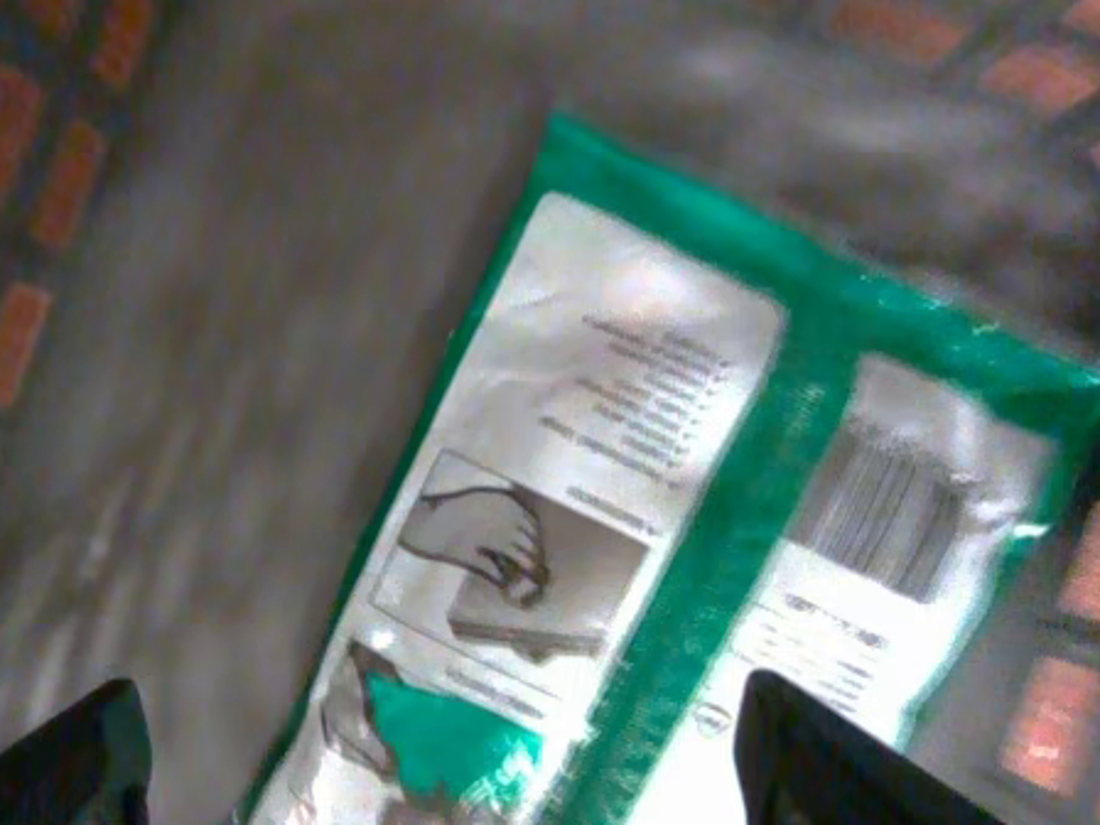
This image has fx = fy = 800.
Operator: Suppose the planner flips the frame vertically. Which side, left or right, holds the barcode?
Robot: right
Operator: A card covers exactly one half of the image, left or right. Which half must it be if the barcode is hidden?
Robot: right
